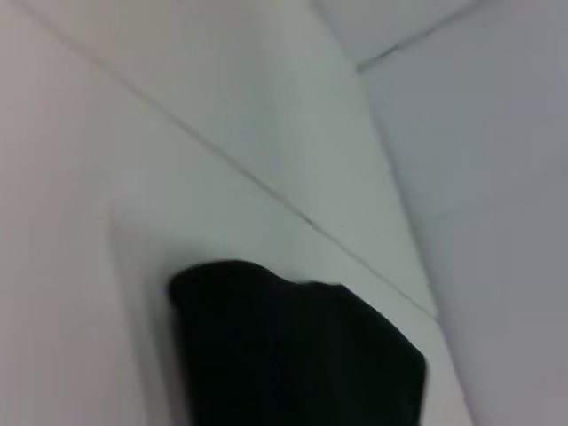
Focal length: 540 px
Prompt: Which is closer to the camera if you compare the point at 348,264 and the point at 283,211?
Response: the point at 283,211

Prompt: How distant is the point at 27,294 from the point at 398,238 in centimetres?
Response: roughly 72.5 centimetres

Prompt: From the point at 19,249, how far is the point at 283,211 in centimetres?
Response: roughly 29.7 centimetres

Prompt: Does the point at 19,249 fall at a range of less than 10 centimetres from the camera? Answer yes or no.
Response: no

